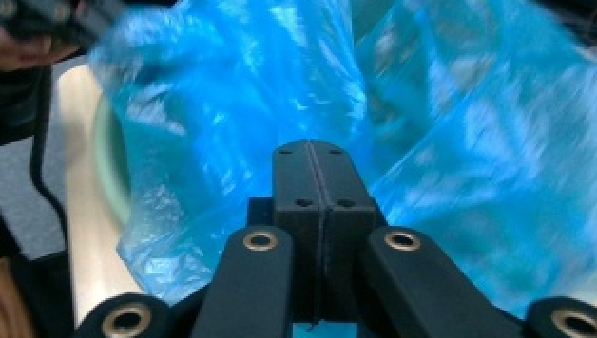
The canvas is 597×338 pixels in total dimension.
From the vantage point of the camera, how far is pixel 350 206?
8.4 cm

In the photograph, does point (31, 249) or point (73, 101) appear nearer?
point (73, 101)

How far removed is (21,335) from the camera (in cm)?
31.5

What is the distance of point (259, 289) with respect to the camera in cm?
6.1

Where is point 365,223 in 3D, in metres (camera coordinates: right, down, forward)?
(0.013, 0.010, 0.081)

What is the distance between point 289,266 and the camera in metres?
0.067

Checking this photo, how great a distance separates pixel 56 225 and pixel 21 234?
0.097 metres

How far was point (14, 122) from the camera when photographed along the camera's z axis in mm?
373

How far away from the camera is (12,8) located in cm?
16.9

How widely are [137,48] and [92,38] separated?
32mm

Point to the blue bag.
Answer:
(474, 141)

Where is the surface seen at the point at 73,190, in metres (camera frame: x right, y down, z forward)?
(-0.229, 0.022, 0.402)

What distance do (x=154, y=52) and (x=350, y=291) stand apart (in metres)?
0.126

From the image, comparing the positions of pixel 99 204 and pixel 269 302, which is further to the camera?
pixel 99 204

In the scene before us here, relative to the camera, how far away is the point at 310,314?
8.4cm

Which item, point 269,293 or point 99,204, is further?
point 99,204

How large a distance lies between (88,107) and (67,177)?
11.3 centimetres

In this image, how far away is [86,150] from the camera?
438 mm
